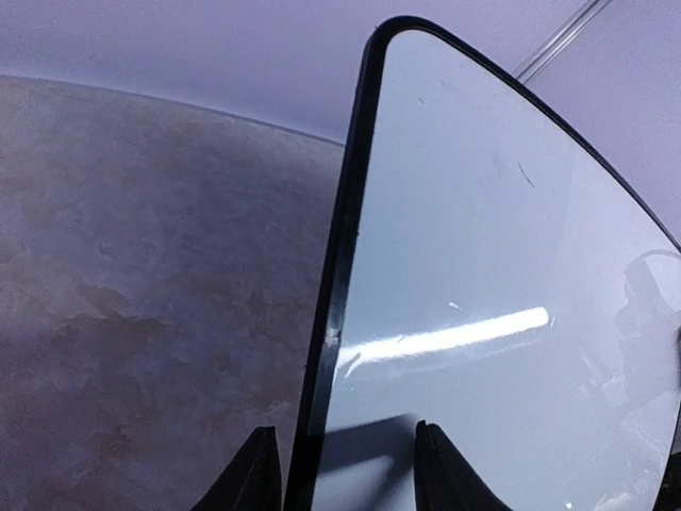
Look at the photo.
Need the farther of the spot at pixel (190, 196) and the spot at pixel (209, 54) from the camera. the spot at pixel (209, 54)
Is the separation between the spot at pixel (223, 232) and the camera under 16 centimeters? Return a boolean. false
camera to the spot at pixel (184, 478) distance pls about 13.5 centimeters
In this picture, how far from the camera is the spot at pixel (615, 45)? about 54.9 centimeters
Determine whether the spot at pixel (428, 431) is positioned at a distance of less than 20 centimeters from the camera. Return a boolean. true
